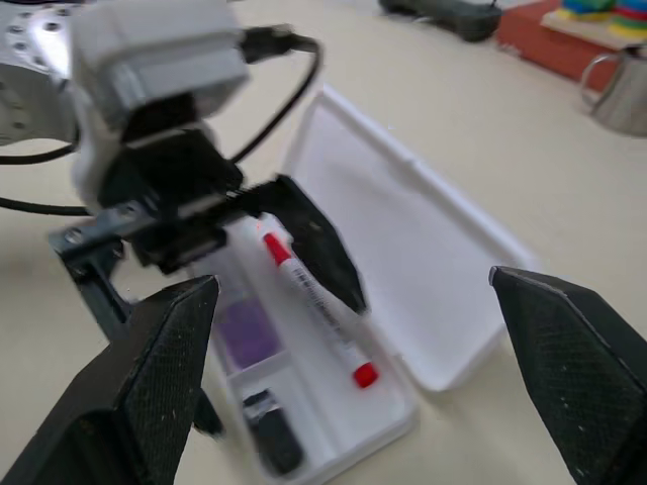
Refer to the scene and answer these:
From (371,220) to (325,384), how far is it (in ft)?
0.315

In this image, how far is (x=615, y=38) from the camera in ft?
1.495

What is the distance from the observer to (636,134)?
42.7cm

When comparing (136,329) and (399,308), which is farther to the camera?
(399,308)

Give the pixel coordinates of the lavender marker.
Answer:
[245,331]

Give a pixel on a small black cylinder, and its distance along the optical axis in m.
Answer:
(275, 433), 0.198 m

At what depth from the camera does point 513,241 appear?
0.169m

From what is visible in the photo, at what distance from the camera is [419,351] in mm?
216

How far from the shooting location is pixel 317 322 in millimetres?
244

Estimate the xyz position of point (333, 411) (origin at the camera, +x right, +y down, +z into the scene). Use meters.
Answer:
(0.008, 0.088, 0.208)

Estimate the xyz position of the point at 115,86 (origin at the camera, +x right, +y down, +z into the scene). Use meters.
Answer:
(-0.054, -0.042, 0.105)

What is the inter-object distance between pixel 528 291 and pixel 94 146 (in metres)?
0.145

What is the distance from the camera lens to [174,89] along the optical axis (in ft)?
0.350

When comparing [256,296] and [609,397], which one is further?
[256,296]

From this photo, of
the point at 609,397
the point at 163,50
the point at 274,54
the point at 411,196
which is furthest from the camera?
the point at 411,196

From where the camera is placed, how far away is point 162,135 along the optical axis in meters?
0.141

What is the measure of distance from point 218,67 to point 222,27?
11 mm

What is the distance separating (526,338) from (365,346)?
15.2 cm

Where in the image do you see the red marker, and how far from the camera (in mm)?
(315, 306), 252 mm

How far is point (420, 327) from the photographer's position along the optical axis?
214 millimetres
